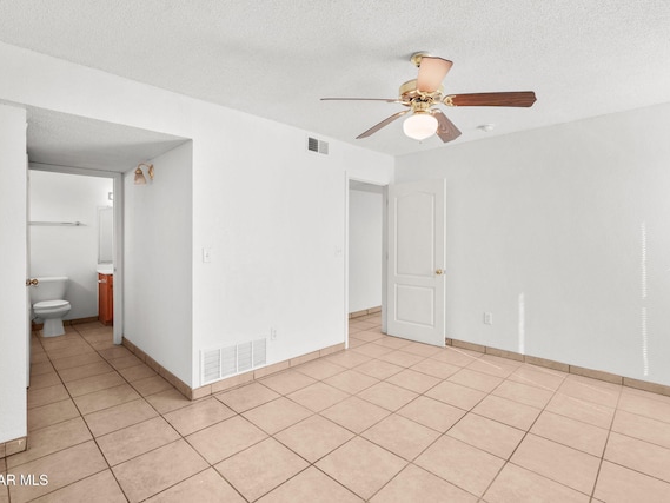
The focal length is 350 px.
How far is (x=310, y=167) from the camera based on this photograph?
3831 mm

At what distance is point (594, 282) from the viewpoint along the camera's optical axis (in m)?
3.34

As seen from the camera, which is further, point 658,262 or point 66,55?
point 658,262

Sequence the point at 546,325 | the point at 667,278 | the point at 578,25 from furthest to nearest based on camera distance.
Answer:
the point at 546,325 > the point at 667,278 > the point at 578,25

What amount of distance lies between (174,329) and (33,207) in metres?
3.73

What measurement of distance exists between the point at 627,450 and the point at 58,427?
382 centimetres

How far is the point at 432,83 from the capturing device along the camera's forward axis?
6.60 feet

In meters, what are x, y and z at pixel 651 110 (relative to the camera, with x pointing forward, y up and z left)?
(3.01, 1.24, -2.77)

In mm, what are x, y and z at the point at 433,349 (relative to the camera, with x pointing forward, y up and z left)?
(4270, -1194, -1214)

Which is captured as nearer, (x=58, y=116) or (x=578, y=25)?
(x=578, y=25)

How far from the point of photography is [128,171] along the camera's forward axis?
4.28m

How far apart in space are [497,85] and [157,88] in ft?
8.55

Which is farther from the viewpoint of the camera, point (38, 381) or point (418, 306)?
point (418, 306)

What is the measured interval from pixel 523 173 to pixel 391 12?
266 cm

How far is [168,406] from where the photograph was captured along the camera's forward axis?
282cm

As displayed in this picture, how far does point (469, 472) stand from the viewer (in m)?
2.00

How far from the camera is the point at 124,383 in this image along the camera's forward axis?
3.27 meters

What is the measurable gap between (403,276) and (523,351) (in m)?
1.64

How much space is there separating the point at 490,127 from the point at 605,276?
1.83 meters

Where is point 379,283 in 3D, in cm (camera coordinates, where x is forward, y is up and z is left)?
(647, -59, -83)

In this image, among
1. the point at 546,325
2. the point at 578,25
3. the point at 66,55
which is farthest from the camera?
the point at 546,325

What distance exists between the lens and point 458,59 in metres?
2.27

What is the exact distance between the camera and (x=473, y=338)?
419cm
